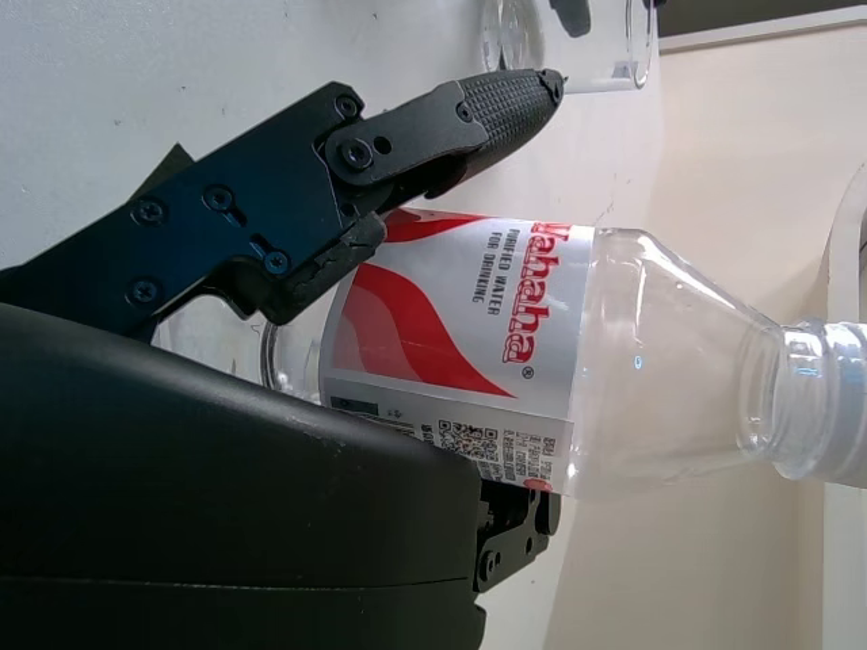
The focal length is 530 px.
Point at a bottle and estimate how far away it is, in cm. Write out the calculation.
Location: (564, 355)
Edges: (557, 490), (580, 226)
Span in the image = sqrt((580 - 557)^2 + (490 - 226)^2) = 265 px
True span ≈ 4.9 cm
Distance from the camera = focal length * true span / span in the image = 530 * 4.9 / 265 = 9.8 cm
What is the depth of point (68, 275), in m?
0.065
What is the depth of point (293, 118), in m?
0.082
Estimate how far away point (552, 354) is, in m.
0.091
